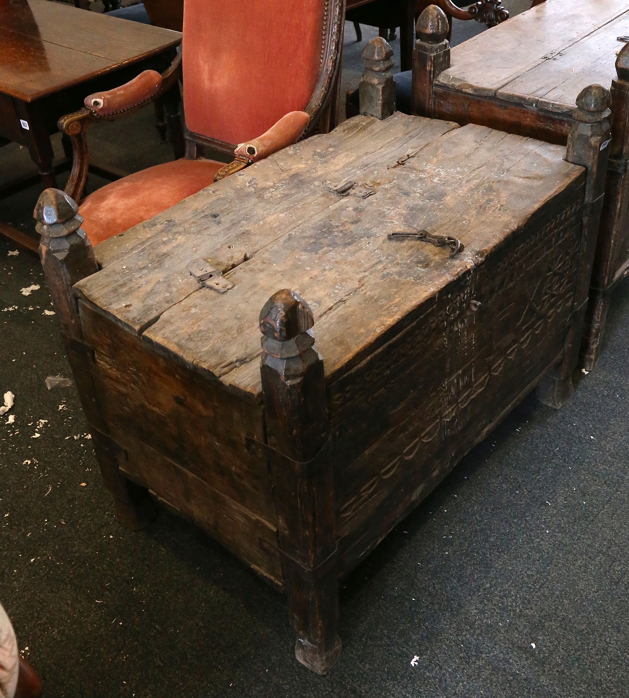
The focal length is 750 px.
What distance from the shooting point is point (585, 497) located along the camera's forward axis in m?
1.92

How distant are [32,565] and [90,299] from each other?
791 mm

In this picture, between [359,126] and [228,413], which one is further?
[359,126]

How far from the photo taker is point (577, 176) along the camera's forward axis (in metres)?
1.74

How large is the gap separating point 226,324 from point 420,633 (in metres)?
0.82

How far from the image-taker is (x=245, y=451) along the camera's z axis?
4.36 ft

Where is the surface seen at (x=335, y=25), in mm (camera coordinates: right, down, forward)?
(61, -916, 2115)

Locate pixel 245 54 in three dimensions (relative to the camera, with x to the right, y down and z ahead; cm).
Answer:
(-21, -89, 225)

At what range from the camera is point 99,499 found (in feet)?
6.63

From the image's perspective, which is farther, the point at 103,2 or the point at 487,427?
the point at 103,2

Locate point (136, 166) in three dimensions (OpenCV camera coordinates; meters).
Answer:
(-0.87, -0.89, 3.65)

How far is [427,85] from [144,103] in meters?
0.91

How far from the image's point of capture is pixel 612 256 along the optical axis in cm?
210

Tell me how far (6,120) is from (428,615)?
81.9 inches

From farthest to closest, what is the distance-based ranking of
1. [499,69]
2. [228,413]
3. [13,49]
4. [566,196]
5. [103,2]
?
1. [103,2]
2. [13,49]
3. [499,69]
4. [566,196]
5. [228,413]

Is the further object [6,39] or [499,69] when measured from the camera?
[6,39]

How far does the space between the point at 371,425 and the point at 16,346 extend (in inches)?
64.7

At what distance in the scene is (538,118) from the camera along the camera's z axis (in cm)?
193

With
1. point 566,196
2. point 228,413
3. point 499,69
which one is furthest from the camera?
point 499,69

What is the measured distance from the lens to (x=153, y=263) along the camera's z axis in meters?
1.55

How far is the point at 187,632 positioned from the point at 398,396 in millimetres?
738

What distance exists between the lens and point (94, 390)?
1.64m

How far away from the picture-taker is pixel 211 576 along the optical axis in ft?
5.90
